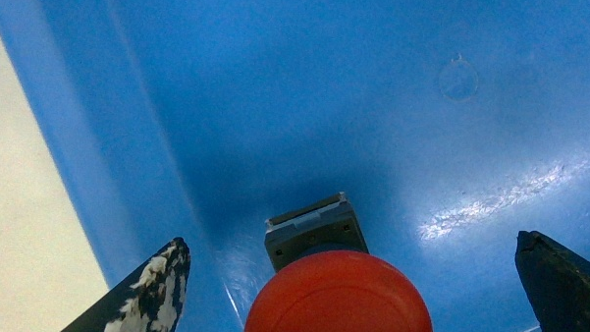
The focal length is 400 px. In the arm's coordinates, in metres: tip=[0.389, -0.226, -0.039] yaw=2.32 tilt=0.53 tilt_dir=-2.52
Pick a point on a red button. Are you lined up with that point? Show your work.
Red button: at (338, 318)
Spot straight below the gripper: (356, 251)
Gap right in the image ≈ -0.007 m
Gap up in the image ≈ -0.008 m
Image right, in the arm's axes = (cos(yaw), sin(yaw)) = (cos(2.32), sin(2.32)) = (-0.681, 0.732)
Image up, in the arm's axes = (-sin(yaw), cos(yaw)) = (-0.732, -0.681)
Move = gap right × image right + gap up × image up = -0.007 × (-0.681, 0.732) + (-0.008) × (-0.732, -0.681) = (0.011, 0.000) m
Target = tip + move = (0.389, -0.226) + (0.011, 0.000) = (0.400, -0.226) m
Length of the move = √(0.011² + 0.000²) = 0.011 m
Lined up (within 0.02 m)? 0.011 < 0.02, so yes
